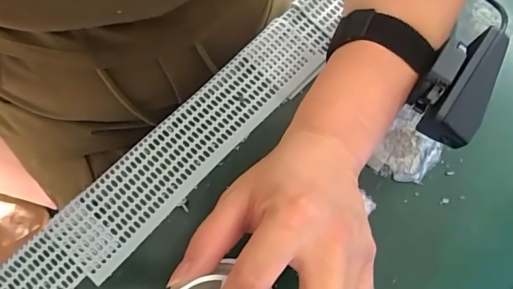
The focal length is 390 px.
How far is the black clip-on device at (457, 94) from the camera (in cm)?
24.1
